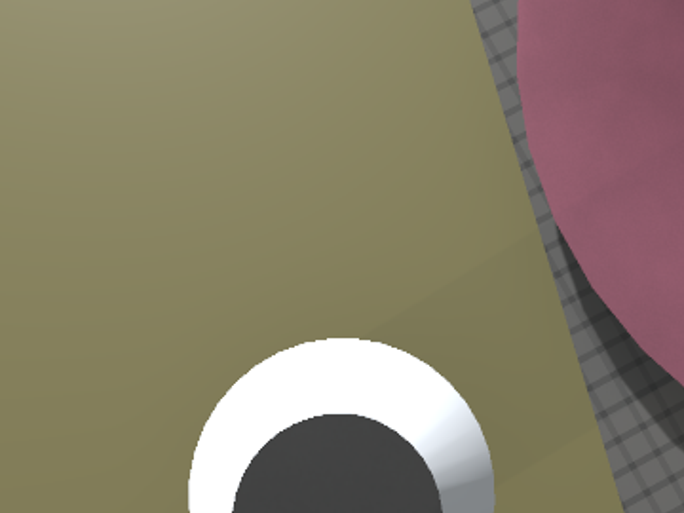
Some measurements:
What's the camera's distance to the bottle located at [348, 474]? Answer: 11.6 centimeters.
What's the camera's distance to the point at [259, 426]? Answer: 14.0 centimeters.
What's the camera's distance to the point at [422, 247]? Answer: 25.2 centimeters.
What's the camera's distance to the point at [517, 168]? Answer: 25.6 centimeters.
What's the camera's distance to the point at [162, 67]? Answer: 26.3 centimeters.
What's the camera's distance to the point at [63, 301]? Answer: 25.1 centimeters.
